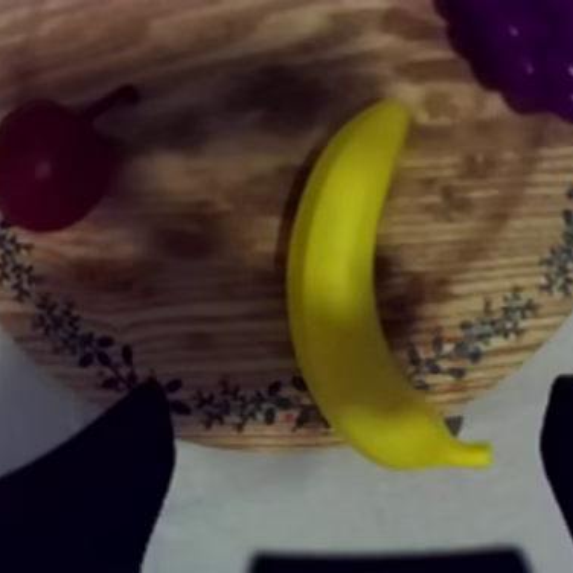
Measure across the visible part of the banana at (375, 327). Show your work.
Actual span ≈ 13.7 cm
Opposite edges: (329, 141), (410, 468)
Apparent span = sqrt((410 - 329)^2 + (468 - 141)^2) = 337 px
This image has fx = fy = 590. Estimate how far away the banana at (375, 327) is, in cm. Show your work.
Depth = focal length * actual span / apparent span = 590 * 13.7 / 337 = 24.0 cm
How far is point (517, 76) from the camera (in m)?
0.216
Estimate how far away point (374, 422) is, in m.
0.232
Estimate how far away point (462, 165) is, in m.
0.249
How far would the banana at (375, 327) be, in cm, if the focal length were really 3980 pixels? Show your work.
Depth = focal length * actual span / apparent span = 3980 * 13.7 / 337 = 161.8 cm
